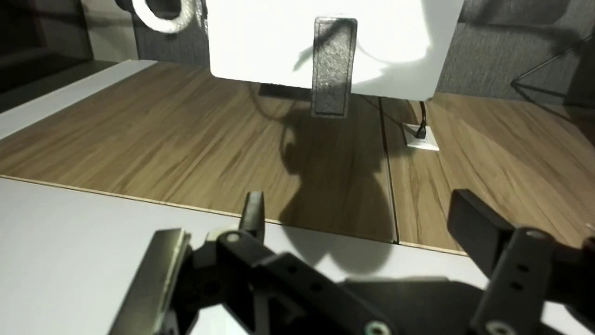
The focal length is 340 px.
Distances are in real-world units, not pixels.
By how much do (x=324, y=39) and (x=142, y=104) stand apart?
83.8 centimetres

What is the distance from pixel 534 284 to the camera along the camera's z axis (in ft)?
0.282

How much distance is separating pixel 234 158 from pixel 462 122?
0.749 m

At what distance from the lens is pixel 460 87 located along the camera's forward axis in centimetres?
133.1

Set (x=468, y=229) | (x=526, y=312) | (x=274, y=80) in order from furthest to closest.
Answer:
(x=274, y=80), (x=468, y=229), (x=526, y=312)

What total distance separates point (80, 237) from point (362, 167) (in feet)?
1.933

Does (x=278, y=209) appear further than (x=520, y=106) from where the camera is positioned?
No

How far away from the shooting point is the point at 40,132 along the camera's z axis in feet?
2.870

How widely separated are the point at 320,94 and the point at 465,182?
0.523 m

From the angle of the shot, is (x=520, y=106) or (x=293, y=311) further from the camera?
(x=520, y=106)

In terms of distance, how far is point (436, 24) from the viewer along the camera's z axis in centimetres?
39.3

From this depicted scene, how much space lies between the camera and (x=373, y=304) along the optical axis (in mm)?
82

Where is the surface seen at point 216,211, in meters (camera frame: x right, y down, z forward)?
(-0.152, 0.083, 0.649)

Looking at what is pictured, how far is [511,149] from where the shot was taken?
3.133 ft

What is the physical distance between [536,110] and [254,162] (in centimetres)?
107.5

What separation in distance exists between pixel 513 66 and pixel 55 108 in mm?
1551

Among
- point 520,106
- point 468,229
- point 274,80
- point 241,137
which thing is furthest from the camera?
point 520,106

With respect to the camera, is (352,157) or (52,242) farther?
(352,157)

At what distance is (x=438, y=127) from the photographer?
3.456 feet

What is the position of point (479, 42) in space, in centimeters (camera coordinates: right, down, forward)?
(66.5, -45.7, 124.1)

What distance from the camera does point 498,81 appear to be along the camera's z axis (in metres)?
1.297

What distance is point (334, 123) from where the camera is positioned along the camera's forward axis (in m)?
1.031

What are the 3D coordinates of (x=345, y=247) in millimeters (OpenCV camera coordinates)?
(85, 139, 594)
